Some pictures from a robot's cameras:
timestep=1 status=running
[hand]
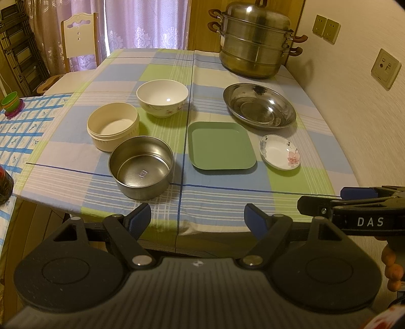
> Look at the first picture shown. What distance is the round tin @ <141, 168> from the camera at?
Looking through the camera, the round tin @ <141, 168> is about 356 mm away.
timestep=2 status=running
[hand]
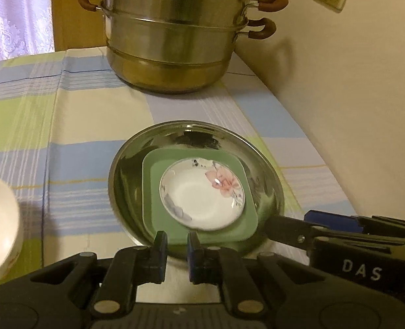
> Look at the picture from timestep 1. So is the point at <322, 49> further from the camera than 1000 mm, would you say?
No
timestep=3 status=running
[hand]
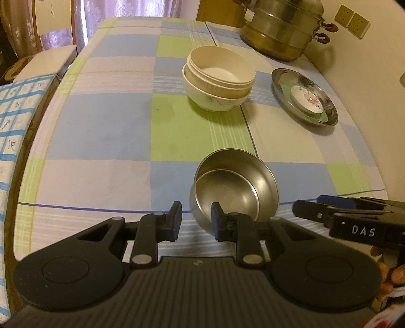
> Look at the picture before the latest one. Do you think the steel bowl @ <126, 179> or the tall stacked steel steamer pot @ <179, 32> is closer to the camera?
Comparing how far the steel bowl @ <126, 179> and the tall stacked steel steamer pot @ <179, 32> are from the camera, the nearer is the steel bowl.
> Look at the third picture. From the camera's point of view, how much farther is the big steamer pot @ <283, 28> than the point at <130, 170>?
Relative to the point at <130, 170>, the big steamer pot @ <283, 28> is further back by 179 mm.
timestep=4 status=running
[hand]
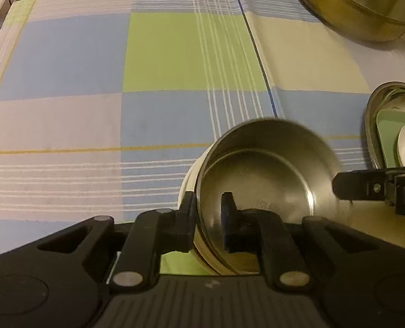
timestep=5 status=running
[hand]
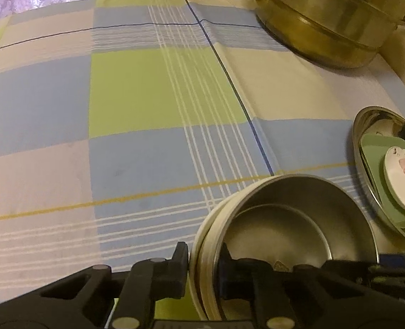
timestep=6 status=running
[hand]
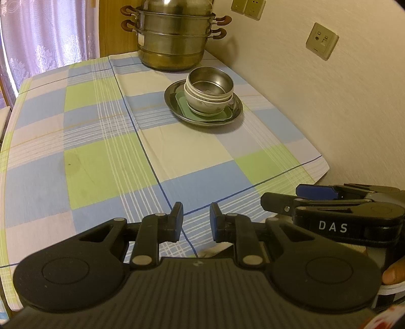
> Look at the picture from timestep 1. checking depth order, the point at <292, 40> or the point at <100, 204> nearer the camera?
Comparing the point at <292, 40> with the point at <100, 204>, the nearer to the camera is the point at <100, 204>.
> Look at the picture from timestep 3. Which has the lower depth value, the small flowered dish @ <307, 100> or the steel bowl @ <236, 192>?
Between the small flowered dish @ <307, 100> and the steel bowl @ <236, 192>, the lens is nearest to the steel bowl.
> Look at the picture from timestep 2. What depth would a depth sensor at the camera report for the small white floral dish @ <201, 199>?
By my estimate, the small white floral dish @ <201, 199> is 308 mm from the camera.
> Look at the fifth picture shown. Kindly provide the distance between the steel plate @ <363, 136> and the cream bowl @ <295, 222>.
The segment joining the steel plate @ <363, 136> and the cream bowl @ <295, 222> has a length of 209 mm.
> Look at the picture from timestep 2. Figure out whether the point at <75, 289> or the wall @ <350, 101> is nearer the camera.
Comparing how far the wall @ <350, 101> and the point at <75, 289> are from the camera, the nearer is the point at <75, 289>.
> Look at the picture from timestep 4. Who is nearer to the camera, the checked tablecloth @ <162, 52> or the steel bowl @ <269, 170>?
Comparing how far the checked tablecloth @ <162, 52> and the steel bowl @ <269, 170> are from the camera, the nearer is the steel bowl.
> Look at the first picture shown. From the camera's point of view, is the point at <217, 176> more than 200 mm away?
Yes
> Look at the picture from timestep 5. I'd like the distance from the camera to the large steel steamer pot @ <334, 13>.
From where the picture was taken, the large steel steamer pot @ <334, 13> is about 309 mm away.
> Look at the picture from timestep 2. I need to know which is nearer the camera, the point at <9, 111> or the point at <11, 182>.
Of the point at <11, 182> and the point at <9, 111>, the one nearer the lens is the point at <11, 182>.
